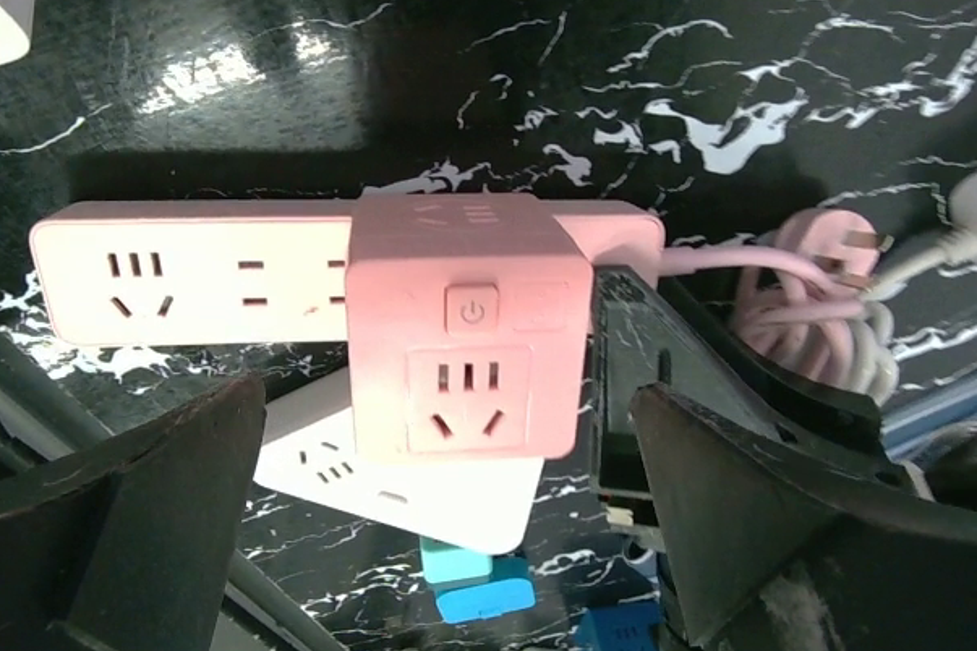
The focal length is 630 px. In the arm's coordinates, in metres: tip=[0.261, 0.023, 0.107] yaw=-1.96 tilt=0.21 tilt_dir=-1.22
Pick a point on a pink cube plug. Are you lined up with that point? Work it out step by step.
Pink cube plug: pixel (465, 336)
Where the gripper would land: (448, 366)
Gap right in the image ≈ 0.004 m
Gap up in the image ≈ 0.008 m
Image right, in the arm's axes = (cos(yaw), sin(yaw)) = (cos(-1.96), sin(-1.96)) = (-0.379, -0.925)
Image up, in the arm's axes = (-sin(yaw), cos(yaw)) = (0.925, -0.379)
Move = gap right · image right + gap up · image up = 0.004 · (-0.379, -0.925) + 0.008 · (0.925, -0.379) = (0.006, -0.007) m
Goal = tip + move = (0.261, 0.023) + (0.006, -0.007) = (0.267, 0.016) m
Distance to move = √(0.006² + (-0.007)²) = 0.009 m
Lined up (within 0.02 m)? 0.009 < 0.02, so yes
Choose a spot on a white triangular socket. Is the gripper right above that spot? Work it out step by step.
White triangular socket: pixel (410, 478)
Where the gripper would land: (448, 366)
Gap right in the image ≈ -0.010 m
Gap up in the image ≈ -0.127 m
Image right, in the arm's axes = (cos(yaw), sin(yaw)) = (cos(-1.96), sin(-1.96)) = (-0.379, -0.925)
Image up, in the arm's axes = (-sin(yaw), cos(yaw)) = (0.925, -0.379)
Move = gap right · image right + gap up · image up = -0.010 · (-0.379, -0.925) + (-0.127) · (0.925, -0.379) = (-0.114, 0.057) m
Goal = tip + move = (0.261, 0.023) + (-0.114, 0.057) = (0.147, 0.080) m
Distance to move = √((-0.114)² + 0.057²) = 0.127 m
Lined up (within 0.02 m)? 0.127 ≥ 0.02, so no
